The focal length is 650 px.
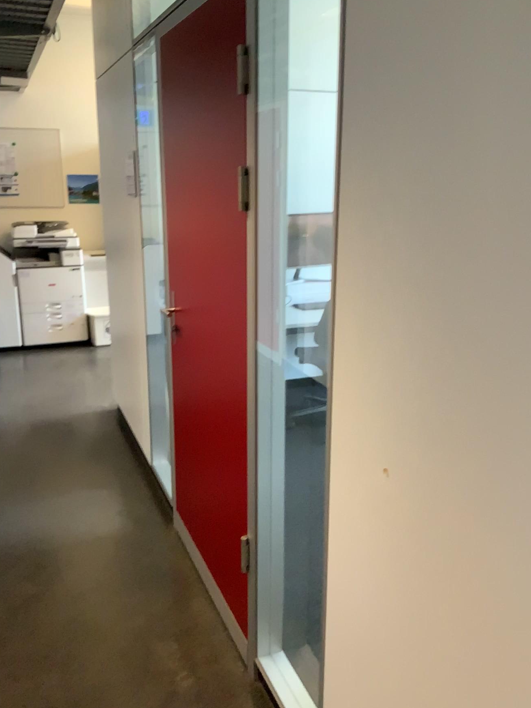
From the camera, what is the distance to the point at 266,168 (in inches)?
67.8

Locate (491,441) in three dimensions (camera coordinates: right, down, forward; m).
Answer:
(0.33, 0.13, 0.96)

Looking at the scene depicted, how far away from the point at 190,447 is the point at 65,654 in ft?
2.87

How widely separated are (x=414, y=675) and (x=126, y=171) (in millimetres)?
2672

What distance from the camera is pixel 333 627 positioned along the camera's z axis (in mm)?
1485

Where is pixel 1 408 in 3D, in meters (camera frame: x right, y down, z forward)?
(-1.79, 0.37, 4.39)

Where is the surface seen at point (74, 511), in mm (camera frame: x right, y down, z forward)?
(-912, 753, 3118)

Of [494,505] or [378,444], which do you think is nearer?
[494,505]

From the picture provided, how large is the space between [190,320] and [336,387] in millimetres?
1191

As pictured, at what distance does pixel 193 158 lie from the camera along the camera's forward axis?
7.43ft

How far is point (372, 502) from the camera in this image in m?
1.32

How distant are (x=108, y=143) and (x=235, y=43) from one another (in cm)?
161

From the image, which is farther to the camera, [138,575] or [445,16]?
[138,575]

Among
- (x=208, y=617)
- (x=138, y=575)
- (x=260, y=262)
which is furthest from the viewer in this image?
(x=138, y=575)

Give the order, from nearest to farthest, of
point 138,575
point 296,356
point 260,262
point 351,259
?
point 351,259 < point 260,262 < point 296,356 < point 138,575

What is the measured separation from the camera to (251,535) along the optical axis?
2043 millimetres

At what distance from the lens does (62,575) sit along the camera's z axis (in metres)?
2.63

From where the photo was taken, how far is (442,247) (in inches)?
40.1

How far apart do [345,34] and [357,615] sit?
46.9 inches

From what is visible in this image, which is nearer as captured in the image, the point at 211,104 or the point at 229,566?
the point at 211,104

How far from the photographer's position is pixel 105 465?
3608 mm

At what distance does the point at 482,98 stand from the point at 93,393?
164 inches

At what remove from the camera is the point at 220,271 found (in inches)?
82.9
